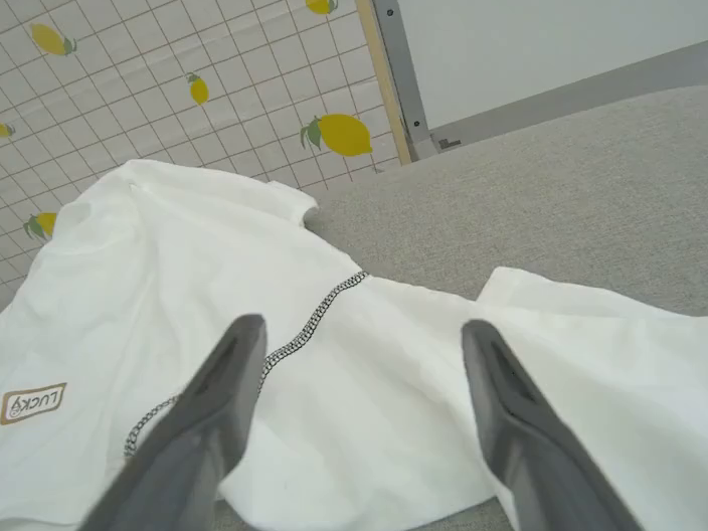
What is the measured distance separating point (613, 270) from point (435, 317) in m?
0.093

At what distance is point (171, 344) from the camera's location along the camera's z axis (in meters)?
0.288

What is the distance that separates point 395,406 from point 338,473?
0.038 m

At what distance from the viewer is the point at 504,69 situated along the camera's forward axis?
1.025 meters

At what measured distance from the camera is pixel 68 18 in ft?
2.477

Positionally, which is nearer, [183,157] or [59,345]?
[59,345]

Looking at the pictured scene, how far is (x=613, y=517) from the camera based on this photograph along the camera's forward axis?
0.064 metres

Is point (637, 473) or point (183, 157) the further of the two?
point (183, 157)

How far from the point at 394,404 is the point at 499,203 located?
164mm

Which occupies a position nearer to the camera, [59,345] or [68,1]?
[59,345]

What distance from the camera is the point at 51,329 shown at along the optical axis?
33.4cm

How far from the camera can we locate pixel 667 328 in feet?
0.660

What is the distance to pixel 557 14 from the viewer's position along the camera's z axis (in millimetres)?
964

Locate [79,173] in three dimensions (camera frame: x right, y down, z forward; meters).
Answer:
(-0.505, -0.170, 0.910)

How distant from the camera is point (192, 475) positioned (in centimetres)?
7.1

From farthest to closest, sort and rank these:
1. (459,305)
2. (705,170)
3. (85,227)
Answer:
(85,227), (705,170), (459,305)

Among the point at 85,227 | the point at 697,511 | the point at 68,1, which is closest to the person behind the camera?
the point at 697,511

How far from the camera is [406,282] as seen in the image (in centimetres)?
28.4

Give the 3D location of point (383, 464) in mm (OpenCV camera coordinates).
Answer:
(12, 81, 200)

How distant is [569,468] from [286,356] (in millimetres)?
194

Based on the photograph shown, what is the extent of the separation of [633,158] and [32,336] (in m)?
0.423

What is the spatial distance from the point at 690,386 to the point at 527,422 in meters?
0.142

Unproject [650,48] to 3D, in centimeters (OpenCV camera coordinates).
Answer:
(59.9, -43.8, 101.2)
